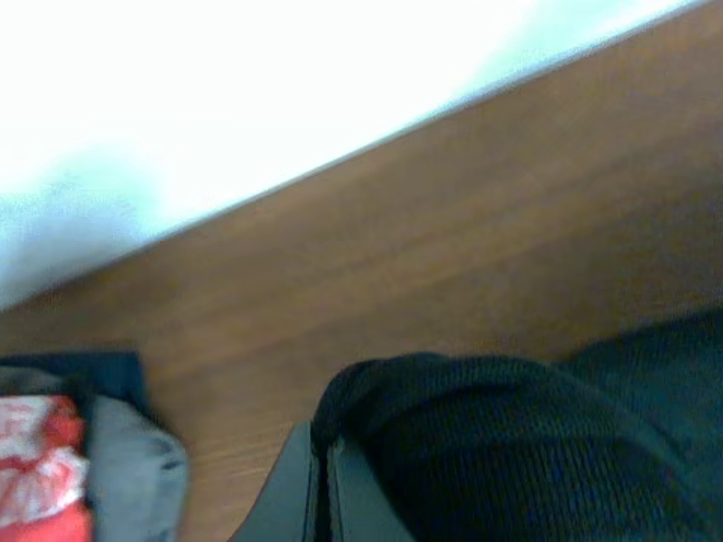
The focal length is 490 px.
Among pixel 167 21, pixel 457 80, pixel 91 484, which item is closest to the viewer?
pixel 167 21

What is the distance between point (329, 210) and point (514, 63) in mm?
196

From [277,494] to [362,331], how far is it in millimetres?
333

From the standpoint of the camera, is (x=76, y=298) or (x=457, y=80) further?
(x=76, y=298)

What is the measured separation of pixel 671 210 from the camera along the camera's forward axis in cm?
35.6

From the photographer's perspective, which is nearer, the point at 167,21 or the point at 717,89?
the point at 167,21

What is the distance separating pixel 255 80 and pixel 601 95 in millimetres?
272

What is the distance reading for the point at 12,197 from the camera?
39.1 cm

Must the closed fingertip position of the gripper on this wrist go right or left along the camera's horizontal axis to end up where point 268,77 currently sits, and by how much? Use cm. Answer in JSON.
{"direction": "left", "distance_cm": 6.1}

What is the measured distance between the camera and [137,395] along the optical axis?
42.8 cm

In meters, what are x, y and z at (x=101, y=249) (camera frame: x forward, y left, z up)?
(0.490, 0.270, 0.023)

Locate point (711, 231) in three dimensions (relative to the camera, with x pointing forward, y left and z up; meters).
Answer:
(0.343, -0.236, 0.027)

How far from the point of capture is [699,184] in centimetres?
35.6

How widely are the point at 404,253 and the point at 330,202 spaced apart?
8.8 cm

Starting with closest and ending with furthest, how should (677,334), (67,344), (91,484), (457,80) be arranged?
(677,334) → (91,484) → (457,80) → (67,344)

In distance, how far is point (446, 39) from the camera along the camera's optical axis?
0.370 m

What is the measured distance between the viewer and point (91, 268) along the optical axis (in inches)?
20.28

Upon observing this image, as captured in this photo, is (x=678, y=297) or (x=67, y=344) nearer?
(x=678, y=297)

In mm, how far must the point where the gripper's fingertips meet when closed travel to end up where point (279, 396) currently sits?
319

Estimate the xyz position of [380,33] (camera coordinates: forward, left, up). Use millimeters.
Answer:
(348, -13, 169)

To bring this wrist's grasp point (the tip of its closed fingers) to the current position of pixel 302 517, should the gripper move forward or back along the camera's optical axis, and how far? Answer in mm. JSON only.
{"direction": "back", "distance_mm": 35}

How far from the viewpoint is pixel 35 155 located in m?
0.359

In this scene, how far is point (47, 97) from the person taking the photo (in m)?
0.318

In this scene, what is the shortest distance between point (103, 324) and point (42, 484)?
0.621 ft

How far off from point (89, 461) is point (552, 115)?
0.458 m

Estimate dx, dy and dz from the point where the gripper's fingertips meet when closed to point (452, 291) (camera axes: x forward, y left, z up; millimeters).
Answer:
(290, -77, 18)

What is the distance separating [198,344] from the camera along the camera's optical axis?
0.442m
